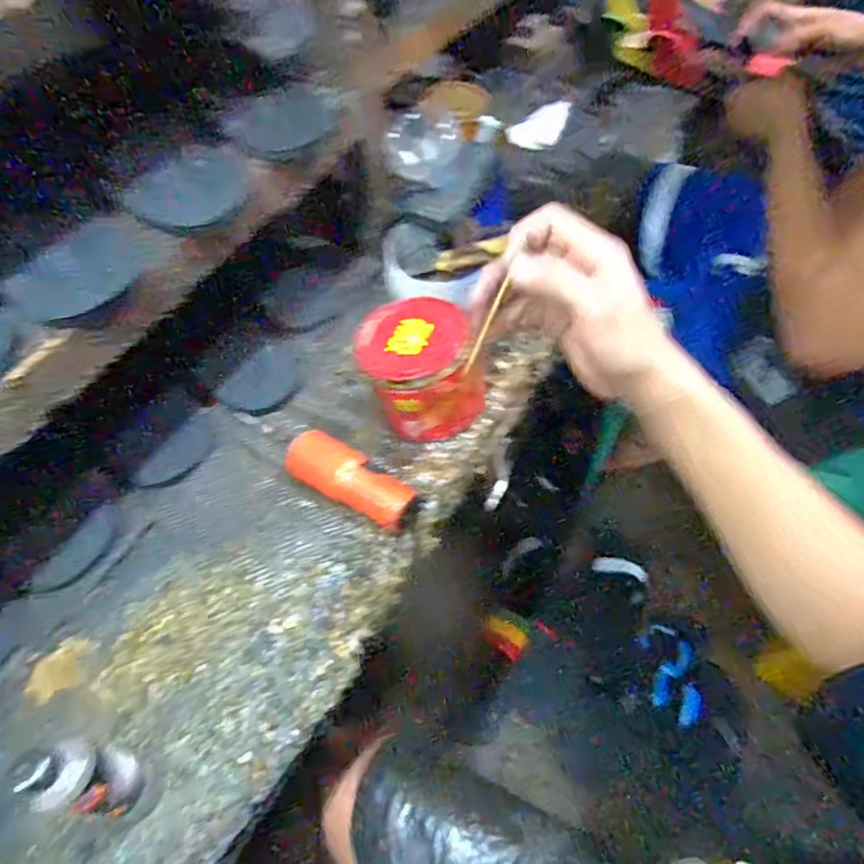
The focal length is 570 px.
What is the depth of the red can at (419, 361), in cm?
53.3
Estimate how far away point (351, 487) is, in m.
0.484
